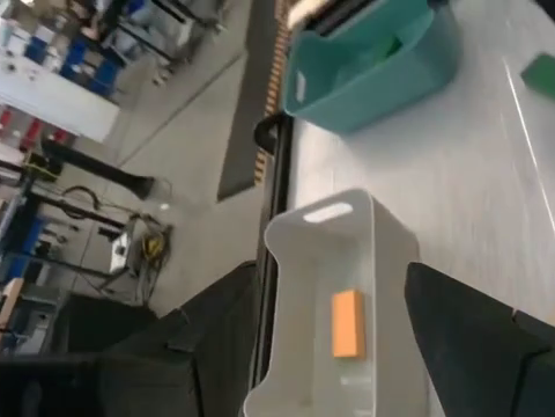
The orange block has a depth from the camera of 36.2 centimetres.
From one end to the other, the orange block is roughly 6.4 centimetres.
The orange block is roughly 3.3 centimetres across.
